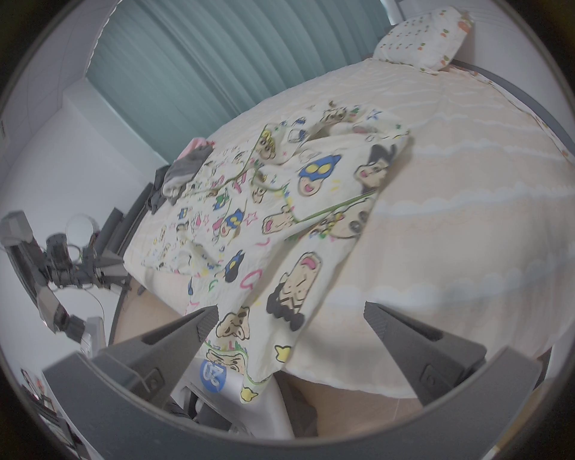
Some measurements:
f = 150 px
Prompt: Which lies at the greater depth: the surface at 261,281 or the surface at 193,231? Use a full sentence.
Response: Between the surface at 261,281 and the surface at 193,231, the one lying at greater depth is the surface at 193,231.

Prompt: In this picture, how far from the camera is the surface at 164,117, in mm? Use a full sentence.
Response: Measured from the camera, the surface at 164,117 is 1403mm away.

Prompt: Tell me the distance between the surface at 193,231 and the surface at 261,281. [mm] Use a full sentence.
Response: The real-world distance between the surface at 193,231 and the surface at 261,281 is approximately 211mm.

